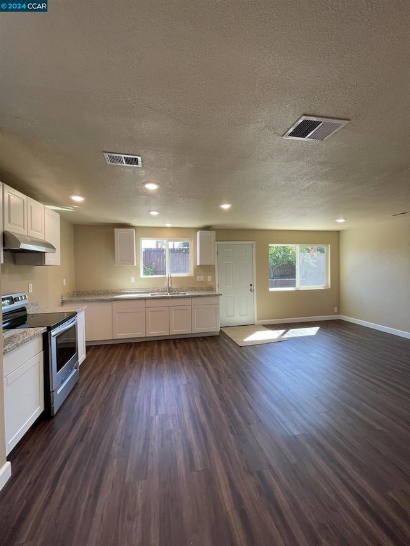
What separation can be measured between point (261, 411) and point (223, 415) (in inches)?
15.8

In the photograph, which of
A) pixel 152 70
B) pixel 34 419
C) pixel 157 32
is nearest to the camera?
pixel 157 32

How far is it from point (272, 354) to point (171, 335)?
2.07 metres

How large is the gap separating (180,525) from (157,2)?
97.8 inches

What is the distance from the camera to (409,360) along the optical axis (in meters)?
3.58

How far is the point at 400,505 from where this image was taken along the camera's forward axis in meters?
1.42

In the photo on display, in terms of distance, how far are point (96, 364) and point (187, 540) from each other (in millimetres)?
2856

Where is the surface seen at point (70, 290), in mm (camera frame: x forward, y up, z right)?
(4676, -370, -2767)

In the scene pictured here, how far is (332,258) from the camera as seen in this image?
641cm

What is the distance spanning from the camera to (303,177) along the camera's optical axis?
2.46 meters

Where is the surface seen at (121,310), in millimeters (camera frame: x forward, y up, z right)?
(4496, -749, -1657)

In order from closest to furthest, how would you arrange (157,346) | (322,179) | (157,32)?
(157,32), (322,179), (157,346)

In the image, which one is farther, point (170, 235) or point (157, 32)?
point (170, 235)

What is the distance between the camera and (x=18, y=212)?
238 centimetres

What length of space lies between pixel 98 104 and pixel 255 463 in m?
2.66

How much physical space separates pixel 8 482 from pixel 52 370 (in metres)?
0.88

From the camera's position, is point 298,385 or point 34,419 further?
point 298,385

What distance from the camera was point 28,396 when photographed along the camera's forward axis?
6.70 ft

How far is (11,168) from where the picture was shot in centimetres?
219

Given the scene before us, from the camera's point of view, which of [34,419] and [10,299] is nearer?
[34,419]

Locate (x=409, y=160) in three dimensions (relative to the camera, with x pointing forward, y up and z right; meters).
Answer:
(2.10, 1.04, 1.89)

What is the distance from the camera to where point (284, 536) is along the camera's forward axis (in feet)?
4.09

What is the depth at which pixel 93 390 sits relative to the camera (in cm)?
282
